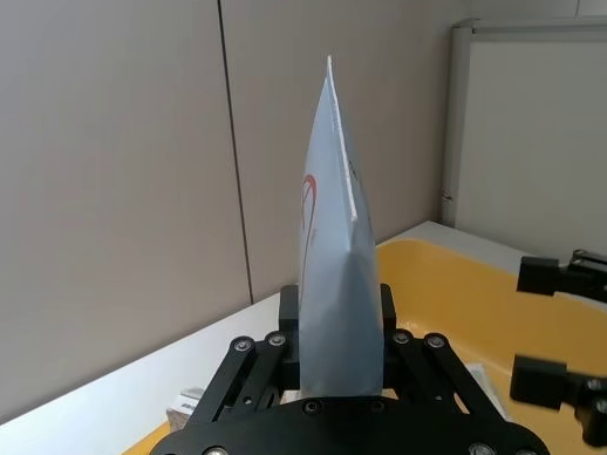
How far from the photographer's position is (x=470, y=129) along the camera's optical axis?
0.850 metres

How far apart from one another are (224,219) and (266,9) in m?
0.263

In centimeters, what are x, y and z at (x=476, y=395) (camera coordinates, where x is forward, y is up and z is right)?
(13.4, -5.1, 5.2)

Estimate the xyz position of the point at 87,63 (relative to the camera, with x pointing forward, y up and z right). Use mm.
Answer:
(444, 153, -203)

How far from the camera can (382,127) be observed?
0.785 metres

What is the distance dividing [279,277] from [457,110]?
461 mm

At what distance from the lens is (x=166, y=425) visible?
37.8 cm

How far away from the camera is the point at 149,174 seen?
52.3 cm

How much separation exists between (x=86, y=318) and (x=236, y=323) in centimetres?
20.2

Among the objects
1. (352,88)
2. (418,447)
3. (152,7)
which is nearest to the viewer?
(418,447)

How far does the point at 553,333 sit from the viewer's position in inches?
18.10

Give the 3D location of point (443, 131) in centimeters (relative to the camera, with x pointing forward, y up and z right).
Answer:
(92.5, 19.1, 28.2)

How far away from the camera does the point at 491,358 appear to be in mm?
524

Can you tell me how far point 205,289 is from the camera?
24.85 inches

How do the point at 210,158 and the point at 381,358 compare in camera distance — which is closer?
the point at 381,358

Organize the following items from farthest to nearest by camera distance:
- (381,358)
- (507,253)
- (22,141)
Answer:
(507,253) → (22,141) → (381,358)

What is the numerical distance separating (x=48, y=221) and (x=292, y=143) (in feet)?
1.071

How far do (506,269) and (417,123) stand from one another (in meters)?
0.307

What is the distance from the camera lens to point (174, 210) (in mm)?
560

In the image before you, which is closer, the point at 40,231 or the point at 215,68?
the point at 40,231

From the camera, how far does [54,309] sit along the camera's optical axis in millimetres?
490

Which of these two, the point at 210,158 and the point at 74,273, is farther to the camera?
the point at 210,158

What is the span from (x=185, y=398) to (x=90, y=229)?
9.37 inches
